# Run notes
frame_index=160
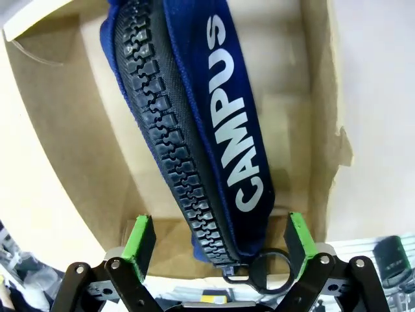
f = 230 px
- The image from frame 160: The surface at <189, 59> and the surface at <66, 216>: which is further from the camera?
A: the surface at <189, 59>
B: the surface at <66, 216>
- B: the surface at <66, 216>
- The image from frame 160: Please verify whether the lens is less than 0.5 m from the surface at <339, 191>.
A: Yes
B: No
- A: Yes
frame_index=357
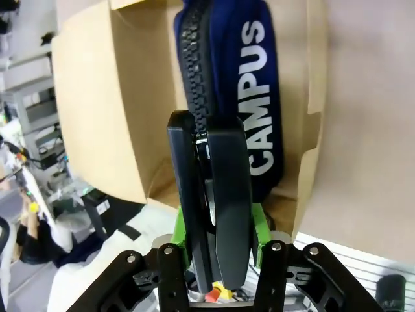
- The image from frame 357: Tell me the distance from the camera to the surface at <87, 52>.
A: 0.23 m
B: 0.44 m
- A: 0.23 m
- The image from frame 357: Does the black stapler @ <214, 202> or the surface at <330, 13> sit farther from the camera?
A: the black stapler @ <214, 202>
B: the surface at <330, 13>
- B: the surface at <330, 13>
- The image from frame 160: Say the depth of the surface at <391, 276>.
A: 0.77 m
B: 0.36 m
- B: 0.36 m
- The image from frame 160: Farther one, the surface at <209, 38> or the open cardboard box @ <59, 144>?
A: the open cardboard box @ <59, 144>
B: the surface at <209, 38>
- A: the open cardboard box @ <59, 144>
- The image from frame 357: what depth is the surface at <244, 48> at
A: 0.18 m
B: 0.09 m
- A: 0.18 m
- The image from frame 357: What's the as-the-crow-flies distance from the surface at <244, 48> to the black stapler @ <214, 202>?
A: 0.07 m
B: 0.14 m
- B: 0.14 m
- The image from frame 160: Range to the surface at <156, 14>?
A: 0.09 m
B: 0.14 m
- A: 0.09 m
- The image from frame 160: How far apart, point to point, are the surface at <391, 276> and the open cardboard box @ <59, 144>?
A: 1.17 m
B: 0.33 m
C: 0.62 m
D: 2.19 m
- C: 0.62 m
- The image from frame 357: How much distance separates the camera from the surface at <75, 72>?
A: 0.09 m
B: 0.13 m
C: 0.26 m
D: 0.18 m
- C: 0.26 m
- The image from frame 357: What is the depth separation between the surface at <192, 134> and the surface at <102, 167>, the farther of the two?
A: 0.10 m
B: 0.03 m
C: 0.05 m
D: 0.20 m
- D: 0.20 m
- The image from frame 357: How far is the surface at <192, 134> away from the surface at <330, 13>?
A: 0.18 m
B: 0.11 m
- A: 0.18 m
